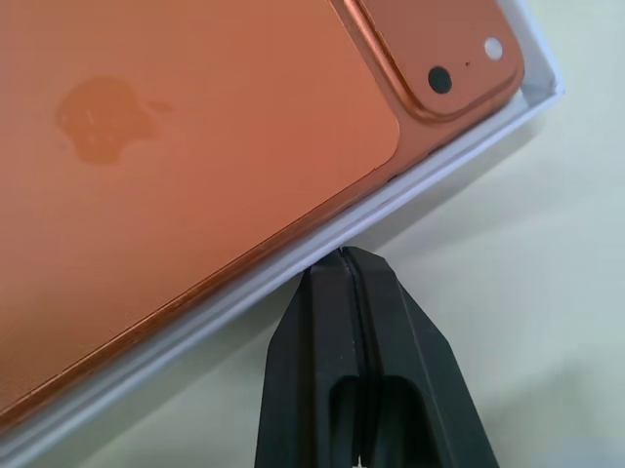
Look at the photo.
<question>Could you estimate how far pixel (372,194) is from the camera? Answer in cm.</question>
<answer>8.8</answer>
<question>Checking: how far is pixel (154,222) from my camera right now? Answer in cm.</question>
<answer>7.3</answer>
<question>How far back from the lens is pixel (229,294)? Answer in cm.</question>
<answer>8.1</answer>
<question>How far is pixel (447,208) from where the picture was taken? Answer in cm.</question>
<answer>11.4</answer>
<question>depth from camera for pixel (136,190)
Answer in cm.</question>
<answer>7.3</answer>
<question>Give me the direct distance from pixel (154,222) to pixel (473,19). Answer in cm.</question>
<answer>8.5</answer>
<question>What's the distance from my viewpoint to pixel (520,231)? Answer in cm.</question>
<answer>12.1</answer>
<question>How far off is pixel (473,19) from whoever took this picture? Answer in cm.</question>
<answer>9.0</answer>
